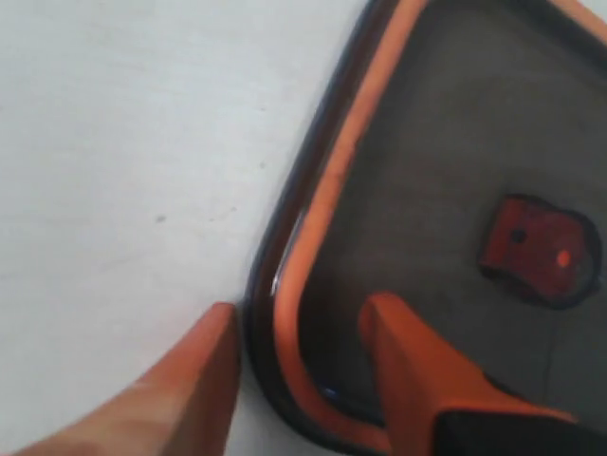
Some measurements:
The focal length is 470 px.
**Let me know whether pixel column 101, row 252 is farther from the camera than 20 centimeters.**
no

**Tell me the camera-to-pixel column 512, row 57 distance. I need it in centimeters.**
14

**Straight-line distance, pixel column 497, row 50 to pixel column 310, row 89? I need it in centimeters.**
6

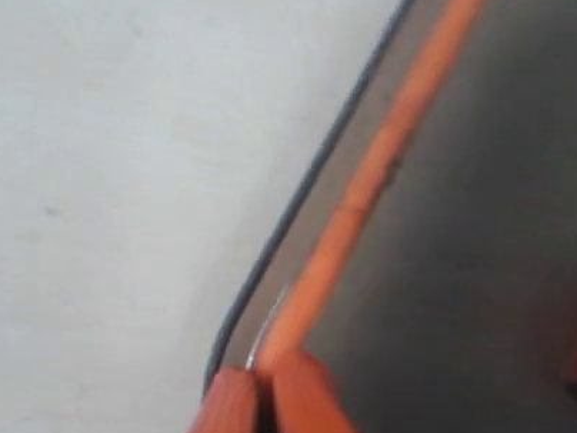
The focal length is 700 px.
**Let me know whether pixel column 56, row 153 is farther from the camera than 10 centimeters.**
yes

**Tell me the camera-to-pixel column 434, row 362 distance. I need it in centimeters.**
16

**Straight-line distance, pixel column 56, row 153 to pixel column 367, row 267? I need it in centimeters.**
7

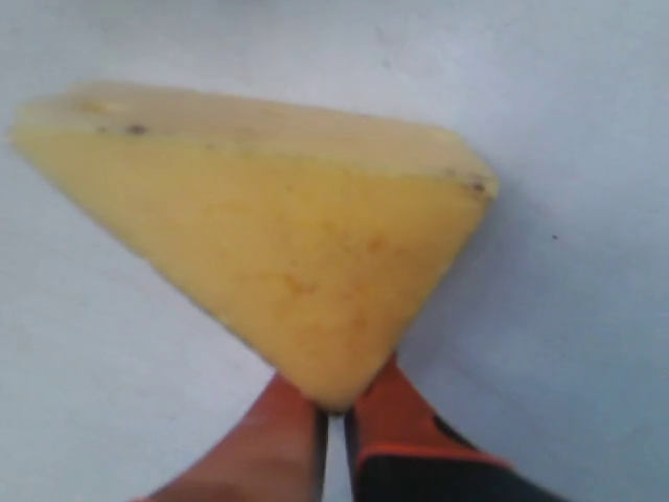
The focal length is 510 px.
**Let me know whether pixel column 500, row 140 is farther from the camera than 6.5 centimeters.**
yes

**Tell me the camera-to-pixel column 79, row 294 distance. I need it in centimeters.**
10

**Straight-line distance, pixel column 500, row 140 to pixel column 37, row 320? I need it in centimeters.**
10

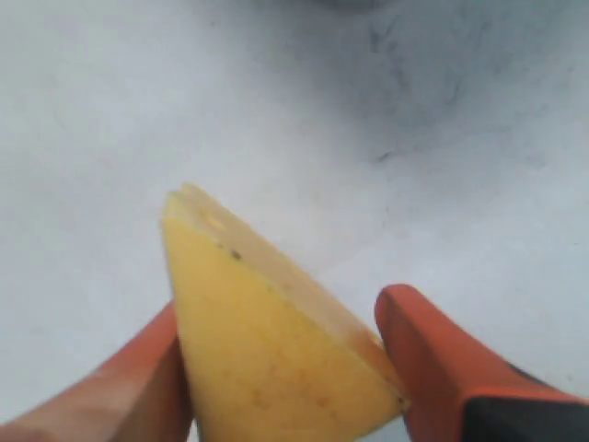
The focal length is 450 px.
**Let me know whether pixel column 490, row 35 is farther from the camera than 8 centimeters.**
yes

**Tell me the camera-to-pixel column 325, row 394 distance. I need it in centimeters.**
9

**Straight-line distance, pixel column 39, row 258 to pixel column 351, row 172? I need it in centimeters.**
12

